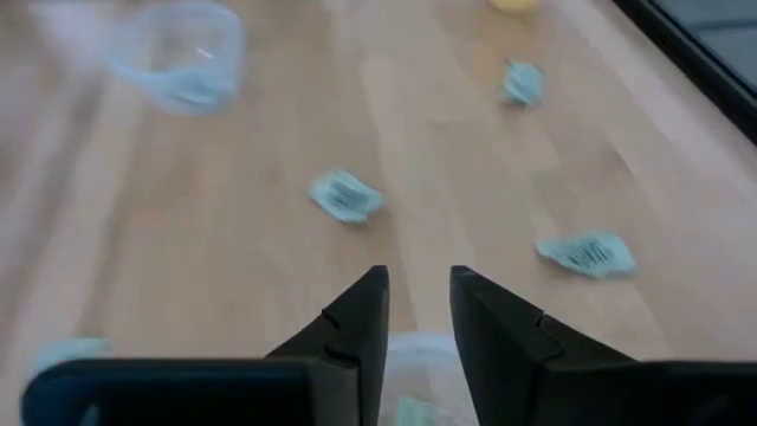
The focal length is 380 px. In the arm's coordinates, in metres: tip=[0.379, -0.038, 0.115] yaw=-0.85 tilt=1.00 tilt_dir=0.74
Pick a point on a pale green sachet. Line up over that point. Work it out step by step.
Pale green sachet: pixel (593, 253)
Where the gripper would land: (405, 383)
Gap right in the image ≈ 0.124 m
Gap up in the image ≈ 0.077 m
Image right, in the arm's axes = (cos(yaw), sin(yaw)) = (cos(-0.85), sin(-0.85)) = (0.660, -0.751)
Image up, in the arm's axes = (-sin(yaw), cos(yaw)) = (0.751, 0.660)
Move = gap right * image right + gap up * image up = 0.124 * (0.660, -0.751) + 0.077 * (0.751, 0.660) = (0.140, -0.042) m
Goal = tip + move = (0.379, -0.038) + (0.140, -0.042) = (0.519, -0.080) m
Distance to move = sqrt(0.140^2 + (-0.042)^2) = 0.146 m
Lined up before moving (within 0.02 m)? 0.146 >= 0.02, so no
